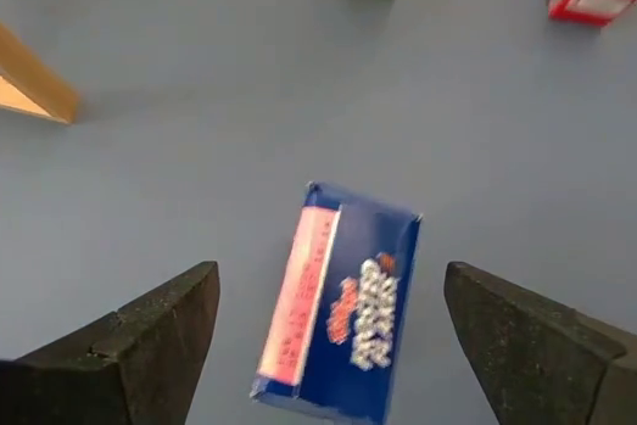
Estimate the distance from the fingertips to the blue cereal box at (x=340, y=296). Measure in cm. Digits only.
2
